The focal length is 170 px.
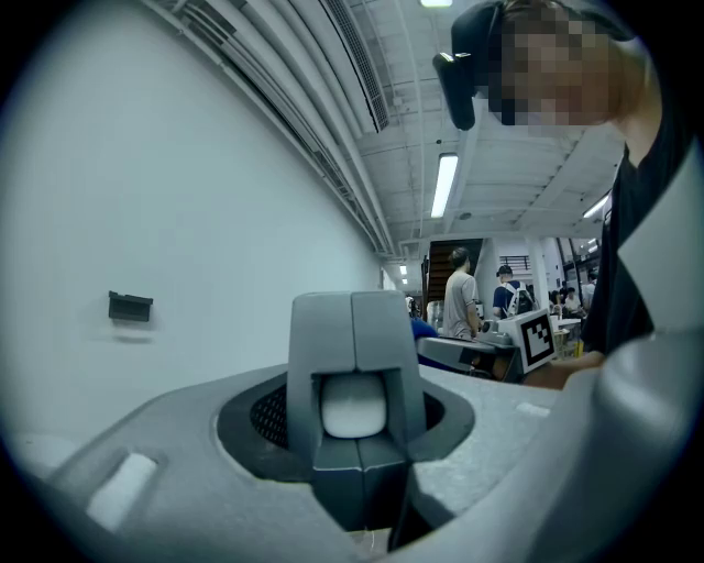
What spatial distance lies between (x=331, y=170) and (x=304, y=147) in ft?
1.68

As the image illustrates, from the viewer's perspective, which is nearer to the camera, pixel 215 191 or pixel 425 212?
pixel 215 191

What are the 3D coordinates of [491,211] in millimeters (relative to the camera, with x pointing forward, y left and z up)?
(2420, -2706, 1266)

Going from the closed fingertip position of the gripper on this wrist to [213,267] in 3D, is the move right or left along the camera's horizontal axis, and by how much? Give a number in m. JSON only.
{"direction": "left", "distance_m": 0.686}

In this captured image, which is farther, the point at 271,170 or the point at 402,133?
the point at 402,133

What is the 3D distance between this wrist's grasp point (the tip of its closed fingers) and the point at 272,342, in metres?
1.14

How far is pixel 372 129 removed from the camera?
3.860 ft

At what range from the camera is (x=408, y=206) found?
264.3 centimetres

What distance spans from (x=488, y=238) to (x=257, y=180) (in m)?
4.33

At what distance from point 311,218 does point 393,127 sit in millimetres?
1277

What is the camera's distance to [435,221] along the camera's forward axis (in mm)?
2997

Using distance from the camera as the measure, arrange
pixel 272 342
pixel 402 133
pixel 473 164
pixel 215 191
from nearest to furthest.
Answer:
pixel 215 191 < pixel 272 342 < pixel 402 133 < pixel 473 164

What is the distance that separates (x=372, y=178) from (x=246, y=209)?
1.81 m

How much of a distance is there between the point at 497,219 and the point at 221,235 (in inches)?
166.96

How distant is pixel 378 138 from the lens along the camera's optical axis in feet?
4.76

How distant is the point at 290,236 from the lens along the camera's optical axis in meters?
1.30

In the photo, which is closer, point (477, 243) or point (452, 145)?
point (452, 145)

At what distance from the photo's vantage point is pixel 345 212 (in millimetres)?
2451

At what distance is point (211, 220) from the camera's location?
0.69 meters

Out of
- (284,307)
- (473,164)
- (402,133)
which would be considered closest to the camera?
(284,307)

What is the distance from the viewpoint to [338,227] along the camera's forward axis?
2.17 metres

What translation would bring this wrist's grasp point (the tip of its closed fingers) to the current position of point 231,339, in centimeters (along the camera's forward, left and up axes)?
(66.2, 63.9, -27.8)

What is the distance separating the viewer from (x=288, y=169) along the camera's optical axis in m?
1.26

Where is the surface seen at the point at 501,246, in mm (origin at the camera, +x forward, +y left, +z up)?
(2812, -3337, 695)

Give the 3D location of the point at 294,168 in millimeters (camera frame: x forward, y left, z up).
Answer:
(1320, 484, 1009)

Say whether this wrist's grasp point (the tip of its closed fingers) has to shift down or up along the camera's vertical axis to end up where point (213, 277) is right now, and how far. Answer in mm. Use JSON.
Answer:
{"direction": "up", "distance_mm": 59}

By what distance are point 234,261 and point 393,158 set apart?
200.6 cm
